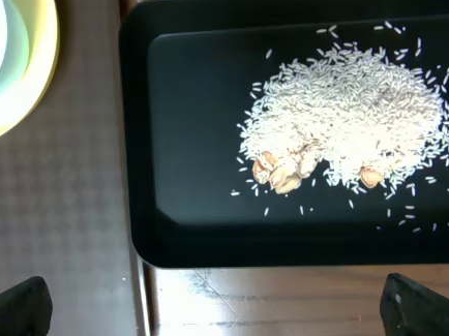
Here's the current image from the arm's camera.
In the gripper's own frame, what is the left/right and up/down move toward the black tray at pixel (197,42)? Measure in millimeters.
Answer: 11 millimetres to the left, 62 millimetres up
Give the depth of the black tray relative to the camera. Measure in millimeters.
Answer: 262 millimetres
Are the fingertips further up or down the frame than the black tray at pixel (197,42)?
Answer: down
